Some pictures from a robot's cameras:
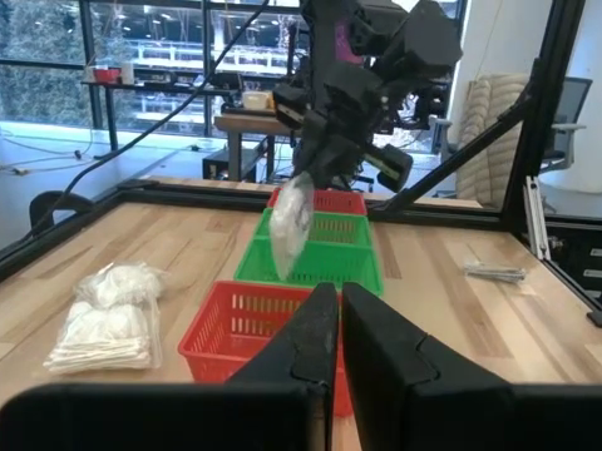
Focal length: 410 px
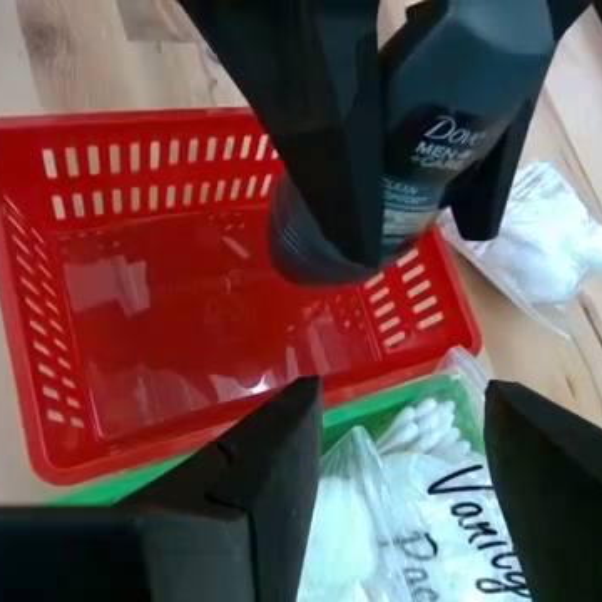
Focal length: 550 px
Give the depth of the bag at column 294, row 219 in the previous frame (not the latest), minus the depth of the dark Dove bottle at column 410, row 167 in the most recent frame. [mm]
273 millimetres
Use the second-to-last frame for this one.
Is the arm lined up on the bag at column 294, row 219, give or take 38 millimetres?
no
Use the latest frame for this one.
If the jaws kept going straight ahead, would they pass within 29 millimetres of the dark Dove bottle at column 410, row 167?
no
